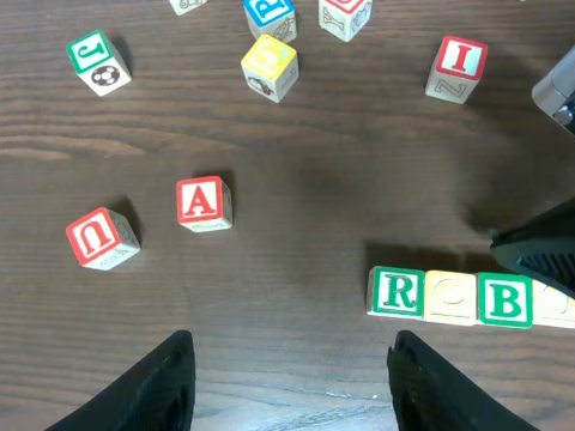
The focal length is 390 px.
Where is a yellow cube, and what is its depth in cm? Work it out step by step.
Location: (270, 66)
Edge pixels: (255, 90), (286, 44)
Size in the image = sqrt((286 - 255)^2 + (90 - 44)^2) = 55 px
Actual size ≈ 4.0 cm
Distance from the camera = focal length * actual size / size in the image = 390 * 4.0 / 55 = 28.4 cm
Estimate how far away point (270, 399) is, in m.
0.252
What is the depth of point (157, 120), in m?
0.305
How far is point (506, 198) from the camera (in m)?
0.270
